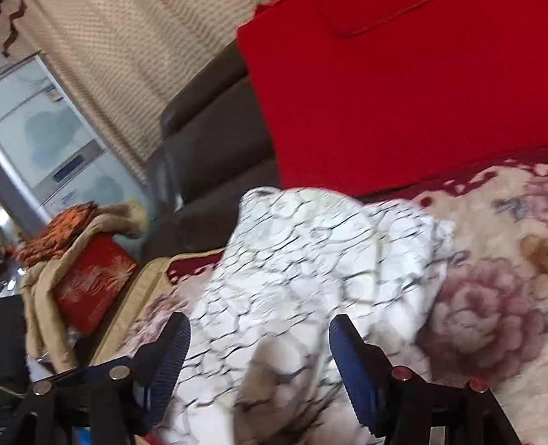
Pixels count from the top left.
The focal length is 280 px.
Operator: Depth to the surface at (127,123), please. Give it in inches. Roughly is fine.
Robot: 44 in
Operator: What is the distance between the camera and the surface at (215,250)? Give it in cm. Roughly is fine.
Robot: 76 cm
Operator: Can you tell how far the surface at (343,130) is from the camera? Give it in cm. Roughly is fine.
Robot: 51 cm
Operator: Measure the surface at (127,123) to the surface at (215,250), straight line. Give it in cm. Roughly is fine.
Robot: 83 cm
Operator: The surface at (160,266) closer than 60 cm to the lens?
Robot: nope
